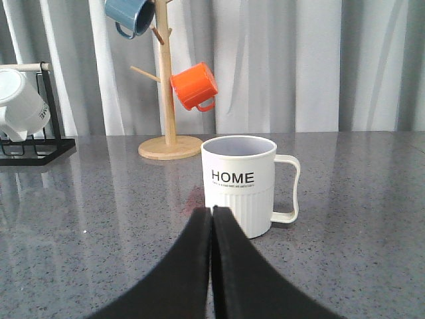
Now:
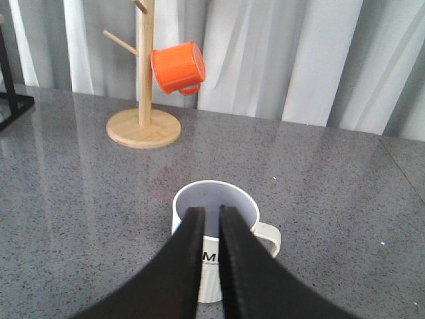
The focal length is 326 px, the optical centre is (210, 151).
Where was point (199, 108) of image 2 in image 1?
[218, 133]
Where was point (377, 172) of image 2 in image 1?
[395, 153]
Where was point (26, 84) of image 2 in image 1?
[67, 135]
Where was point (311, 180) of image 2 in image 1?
[331, 163]
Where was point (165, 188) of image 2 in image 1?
[195, 180]
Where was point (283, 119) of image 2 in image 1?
[297, 131]
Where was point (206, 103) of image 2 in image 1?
[224, 127]
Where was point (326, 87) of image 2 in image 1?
[329, 92]
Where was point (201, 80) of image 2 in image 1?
[215, 91]
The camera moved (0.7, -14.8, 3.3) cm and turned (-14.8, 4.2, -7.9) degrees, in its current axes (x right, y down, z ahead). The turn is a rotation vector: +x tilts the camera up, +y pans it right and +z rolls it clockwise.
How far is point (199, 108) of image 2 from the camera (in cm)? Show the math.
Same point in image 1: (218, 133)
Lens distortion: small
With the camera's turn undone = (218, 133) rotated by (14.8, -4.2, 7.9) degrees = (202, 45)
Disparity in y = 45 - 108 = -63 px
Pixels from centre = 45 - 151 = -106 px
Depth = (focal length * move down - pixels from centre * move ahead) / disparity = (326 * (-14.8) - (-106) * 3.3) / (-63) = (-4824.8 - (-349.8)) / (-63) = -4475 / (-63) = 71.0 cm
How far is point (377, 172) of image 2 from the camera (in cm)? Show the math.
Same point in image 1: (395, 153)
Lens distortion: small
With the camera's turn undone = (395, 153) rotated by (14.8, -4.2, 7.9) degrees = (372, 93)
Disparity in y = 93 - 172 = -79 px
Pixels from centre = 93 - 151 = -58 px
Depth = (focal length * move down - pixels from centre * move ahead) / disparity = (326 * (-14.8) - (-58) * 3.3) / (-79) = (-4824.8 - (-191.4)) / (-79) = -4633.4 / (-79) = 58.7 cm
